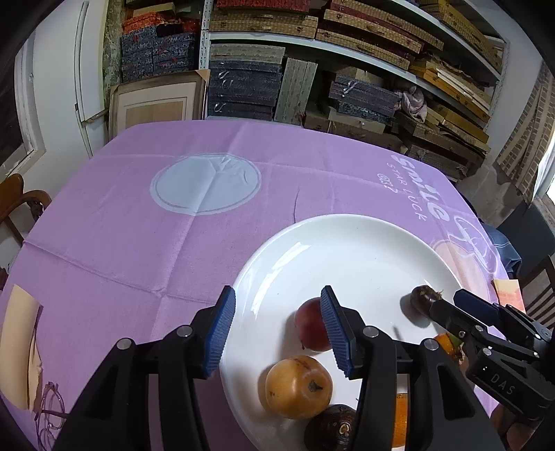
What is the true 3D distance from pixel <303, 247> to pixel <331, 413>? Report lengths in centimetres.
14.3
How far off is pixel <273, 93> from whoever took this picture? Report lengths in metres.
0.963
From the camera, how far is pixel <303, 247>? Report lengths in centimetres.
19.7
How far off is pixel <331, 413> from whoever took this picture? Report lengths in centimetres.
10.1
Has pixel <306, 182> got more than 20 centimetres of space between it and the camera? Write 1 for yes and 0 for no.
1
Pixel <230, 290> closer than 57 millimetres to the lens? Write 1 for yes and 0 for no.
0
